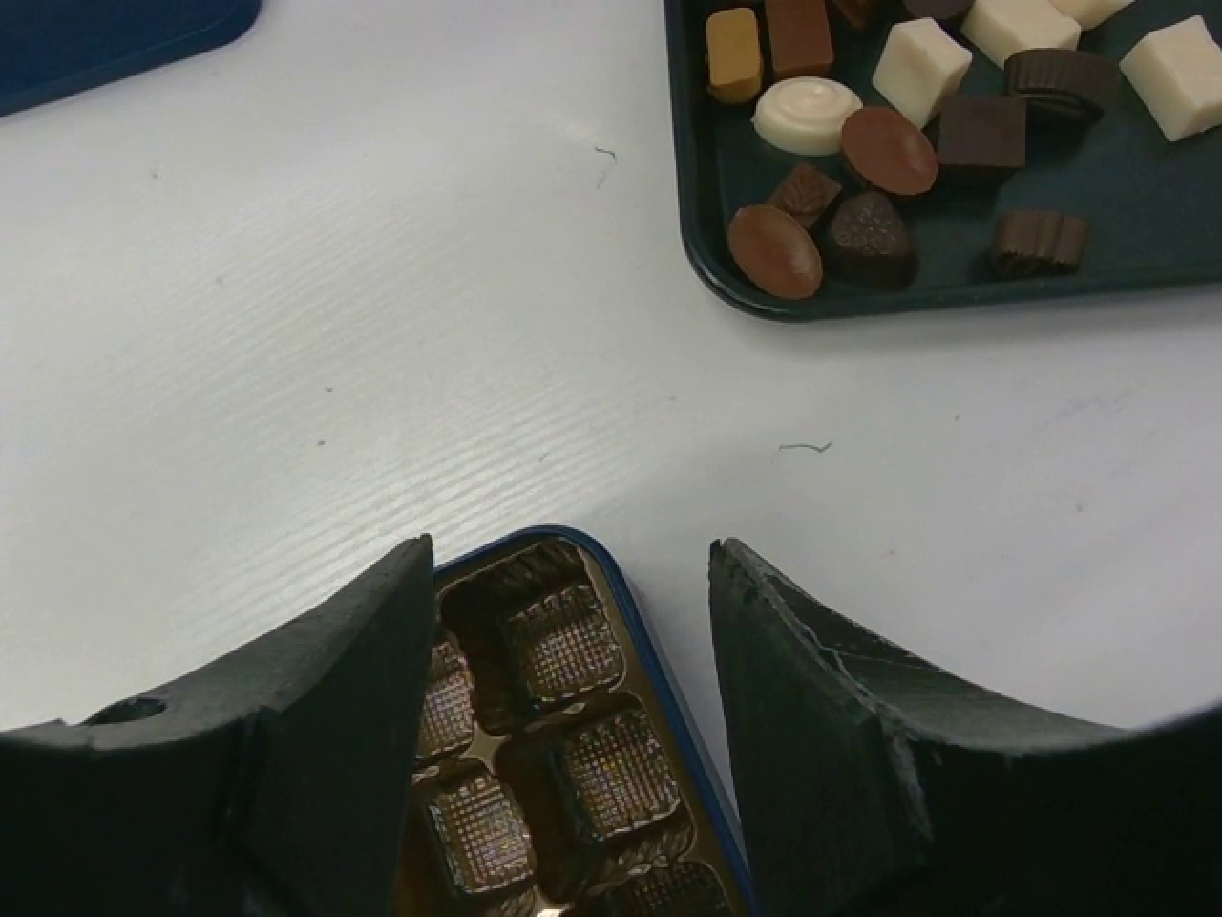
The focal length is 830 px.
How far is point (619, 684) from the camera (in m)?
0.211
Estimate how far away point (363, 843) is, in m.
0.099
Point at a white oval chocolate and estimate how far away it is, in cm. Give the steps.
Position in the image: (804, 106)
Opposite edges: (764, 93), (839, 131)
Span in the image = √((839 − 764)² + (131 − 93)²) = 84 px
True span ≈ 3.0 cm
Depth = focal length × true span / span in the image = 830 × 3.0 / 84 = 29.6 cm
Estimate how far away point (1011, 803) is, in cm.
4.7
